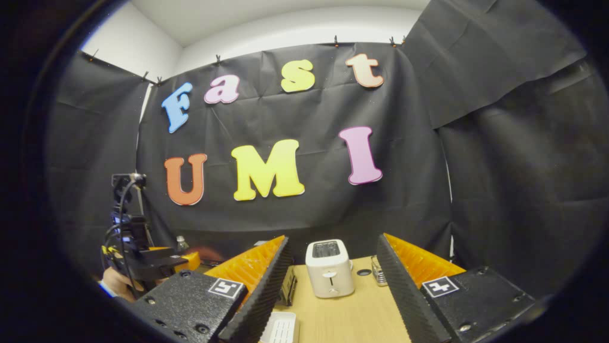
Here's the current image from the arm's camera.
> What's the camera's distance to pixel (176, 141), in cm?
Maybe 97.6 cm.
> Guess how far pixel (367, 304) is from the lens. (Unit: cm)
Maybe 39.3 cm.
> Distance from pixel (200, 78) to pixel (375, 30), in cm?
Around 136.3 cm.
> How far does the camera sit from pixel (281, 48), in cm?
The camera is 104.1 cm from pixel (281, 48).
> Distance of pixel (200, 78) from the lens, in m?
The depth is 1.040 m.
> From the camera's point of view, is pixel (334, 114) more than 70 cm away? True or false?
True
